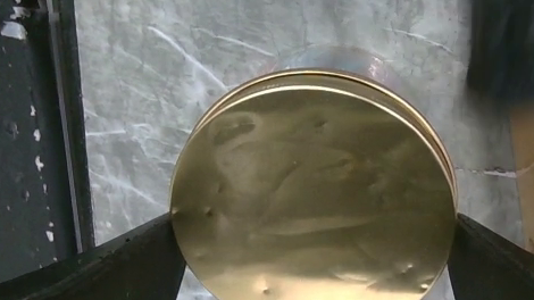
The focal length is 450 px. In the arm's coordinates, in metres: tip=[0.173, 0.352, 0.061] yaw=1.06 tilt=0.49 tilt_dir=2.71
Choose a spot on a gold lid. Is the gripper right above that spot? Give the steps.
Gold lid: pixel (313, 196)
Spot straight below the gripper: (314, 223)
Gap right in the picture ≈ 0.001 m
Gap up in the picture ≈ 0.020 m
Picture right, in the arm's axes = (cos(yaw), sin(yaw)) = (cos(1.06), sin(1.06)) = (0.489, 0.872)
Picture up, in the arm's axes = (-sin(yaw), cos(yaw)) = (-0.872, 0.489)
Move = gap right * picture right + gap up * picture up = 0.001 * (0.489, 0.872) + 0.020 * (-0.872, 0.489) = (-0.017, 0.011) m
New position = tip + move = (0.173, 0.352) + (-0.017, 0.011) = (0.156, 0.363) m
Length of the move = sqrt((-0.017)^2 + 0.011^2) = 0.02025 m
Lined up (within 0.02 m)? 0.02025 >= 0.02, so no
